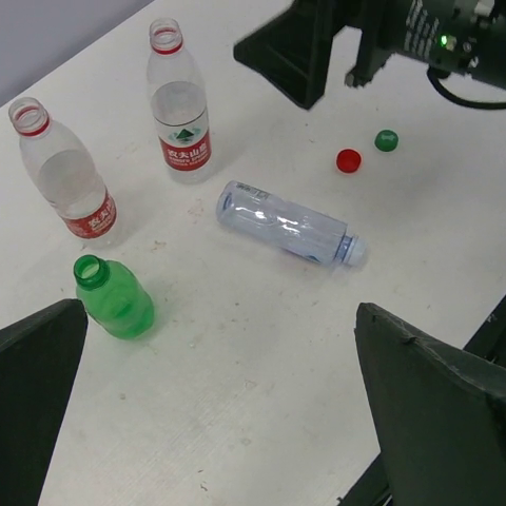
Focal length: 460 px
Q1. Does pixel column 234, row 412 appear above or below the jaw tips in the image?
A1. In the image, pixel column 234, row 412 is below the jaw tips.

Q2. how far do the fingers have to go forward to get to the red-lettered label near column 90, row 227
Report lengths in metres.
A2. Depth-wise, along the approach, the red-lettered label near column 90, row 227 lies in front of the fingers by 0.273 metres.

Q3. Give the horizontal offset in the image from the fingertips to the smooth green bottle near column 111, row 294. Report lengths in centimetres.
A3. To line the gripper up with the smooth green bottle near column 111, row 294, it needs to move 11.1 centimetres left.

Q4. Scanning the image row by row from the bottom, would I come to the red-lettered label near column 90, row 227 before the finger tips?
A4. Nope.

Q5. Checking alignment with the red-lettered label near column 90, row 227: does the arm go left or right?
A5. Relative to the gripper, the red-lettered label near column 90, row 227 is on the left.

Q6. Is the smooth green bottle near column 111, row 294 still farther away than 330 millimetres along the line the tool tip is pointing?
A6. Nope

